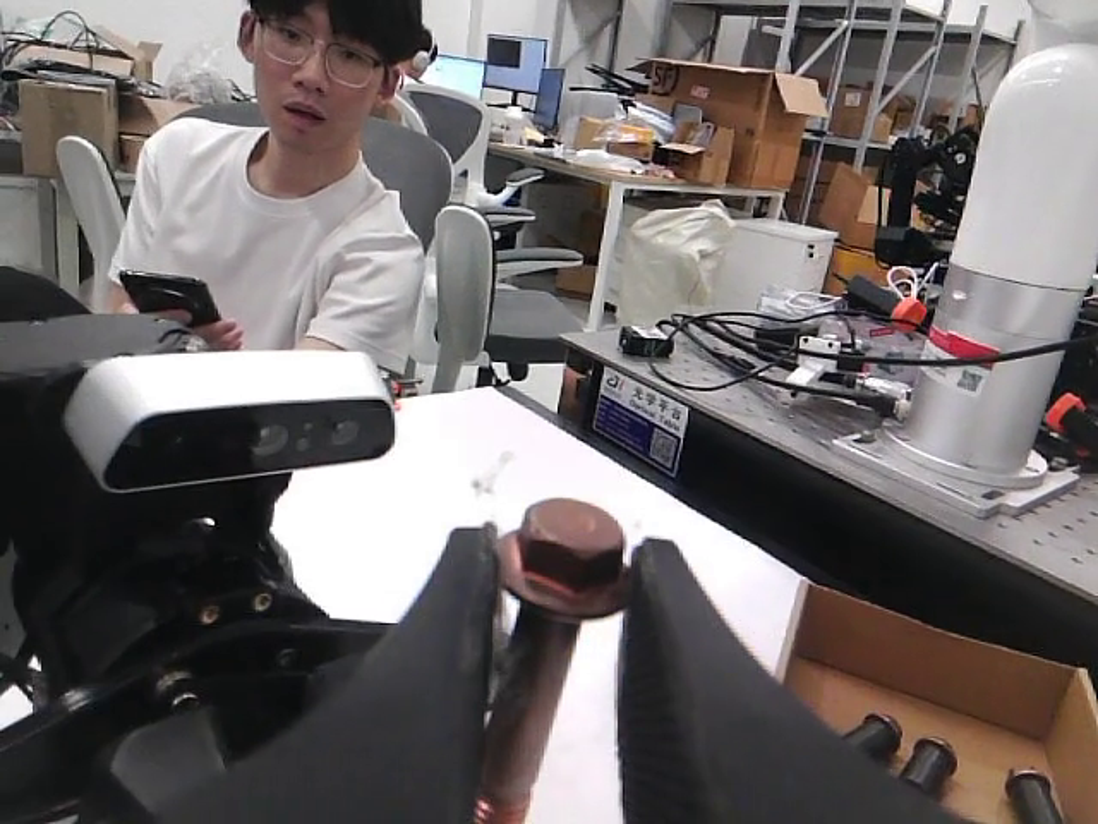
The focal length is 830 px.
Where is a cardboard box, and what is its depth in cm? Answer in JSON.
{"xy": [767, 107], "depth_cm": 337.2}
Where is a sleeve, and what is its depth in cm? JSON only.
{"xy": [368, 304], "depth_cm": 97.2}
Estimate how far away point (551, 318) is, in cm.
225.3
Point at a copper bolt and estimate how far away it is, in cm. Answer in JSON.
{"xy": [561, 562], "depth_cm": 11.2}
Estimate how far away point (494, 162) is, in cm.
369.9
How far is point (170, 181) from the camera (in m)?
1.028
